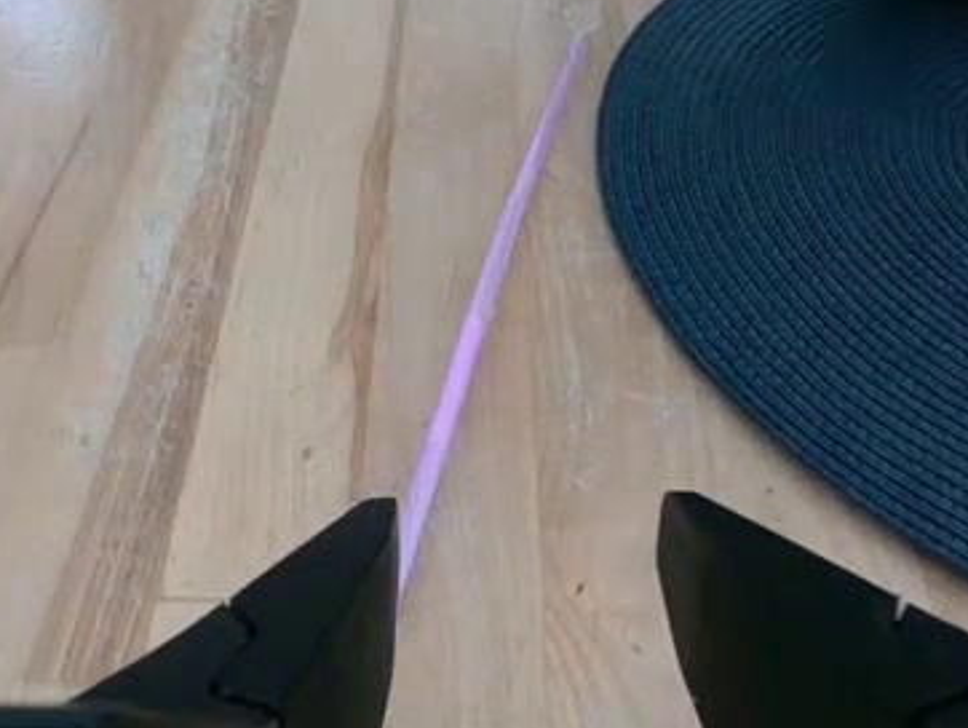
How far should I advance the hand so its fingertips are level with the thin pink straw at pixel (466, 357), in m?
Answer:
0.146
distance left right from fingers to the thin pink straw at pixel (466, 357), in m?
Answer:
left 0.003
